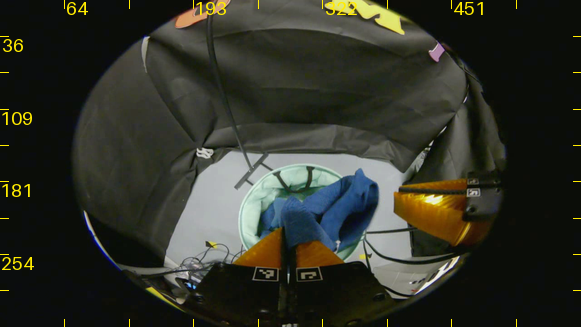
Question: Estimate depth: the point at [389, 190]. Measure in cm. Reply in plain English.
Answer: The point at [389, 190] sits about 78.1 cm away.

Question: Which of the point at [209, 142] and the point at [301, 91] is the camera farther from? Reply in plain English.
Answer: Looks like the point at [209, 142].

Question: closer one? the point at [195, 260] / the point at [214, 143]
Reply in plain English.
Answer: The point at [195, 260] is closer to the camera.

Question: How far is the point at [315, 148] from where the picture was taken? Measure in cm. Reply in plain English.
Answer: Close to 87.7 cm.

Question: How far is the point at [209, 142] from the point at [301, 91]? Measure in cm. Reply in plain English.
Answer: My estimate is 65.0 cm.

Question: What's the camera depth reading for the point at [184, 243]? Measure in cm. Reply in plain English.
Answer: It's roughly 58.2 cm from the lens.

